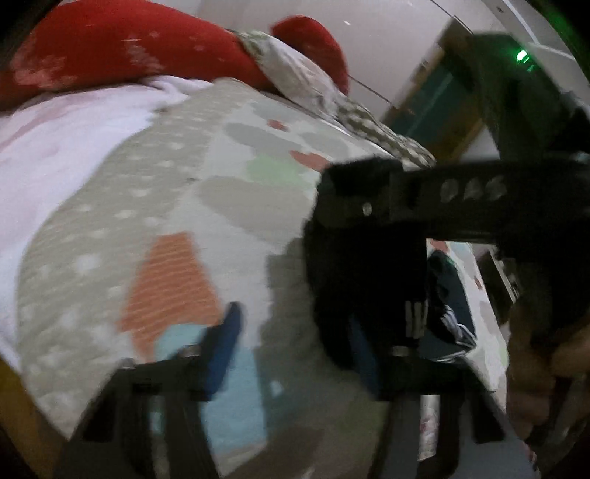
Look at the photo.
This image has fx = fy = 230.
For this photo, is the spot at (x=233, y=272) or the spot at (x=234, y=151) closer to the camera?
=> The spot at (x=233, y=272).
If you measured straight from the spot at (x=218, y=432) to the spot at (x=236, y=83) with a ruler, what would you get in cm?
=> 67.5 centimetres.
Not the pixel distance, the real one: how far is the spot at (x=233, y=272) from the spot at (x=314, y=323) in cm?
=> 7.3 centimetres.
